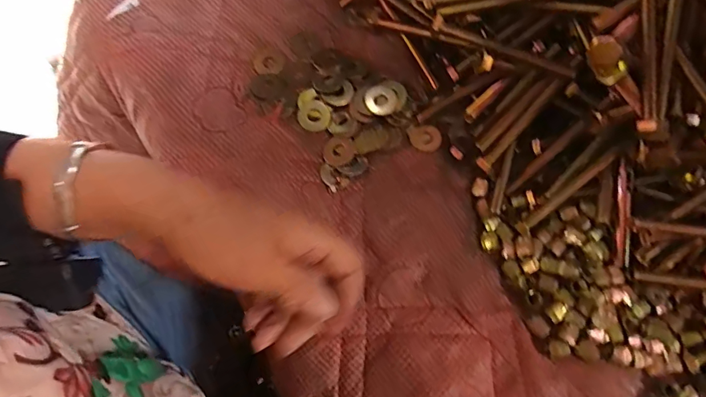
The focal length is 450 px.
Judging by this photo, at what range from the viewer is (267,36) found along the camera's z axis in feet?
1.196

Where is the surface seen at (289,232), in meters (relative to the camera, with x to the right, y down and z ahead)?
(-0.034, 0.018, 0.241)

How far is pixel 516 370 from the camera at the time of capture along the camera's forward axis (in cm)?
29.1

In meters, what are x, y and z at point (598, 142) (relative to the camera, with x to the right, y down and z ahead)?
(0.172, -0.039, 0.310)

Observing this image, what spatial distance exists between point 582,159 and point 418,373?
0.186 metres

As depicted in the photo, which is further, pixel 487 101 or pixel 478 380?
pixel 487 101

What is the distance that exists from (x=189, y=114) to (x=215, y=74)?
40 millimetres

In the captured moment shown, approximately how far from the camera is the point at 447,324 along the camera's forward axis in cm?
29.5

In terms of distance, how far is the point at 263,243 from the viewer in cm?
23.7

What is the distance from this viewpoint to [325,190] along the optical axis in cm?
32.5

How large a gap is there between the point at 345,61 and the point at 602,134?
0.197 meters

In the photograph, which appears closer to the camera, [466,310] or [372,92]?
[466,310]

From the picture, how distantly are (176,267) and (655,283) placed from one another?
373 millimetres

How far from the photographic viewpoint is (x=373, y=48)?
0.366 m

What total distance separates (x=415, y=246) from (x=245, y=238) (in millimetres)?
127

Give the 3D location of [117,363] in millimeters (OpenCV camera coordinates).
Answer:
(-163, 114, 313)

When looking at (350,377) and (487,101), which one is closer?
(350,377)

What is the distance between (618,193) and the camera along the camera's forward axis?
12.39 inches

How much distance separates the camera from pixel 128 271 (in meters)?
0.377

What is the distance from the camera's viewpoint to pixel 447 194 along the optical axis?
0.328 meters

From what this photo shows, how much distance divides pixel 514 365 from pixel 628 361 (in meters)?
0.073
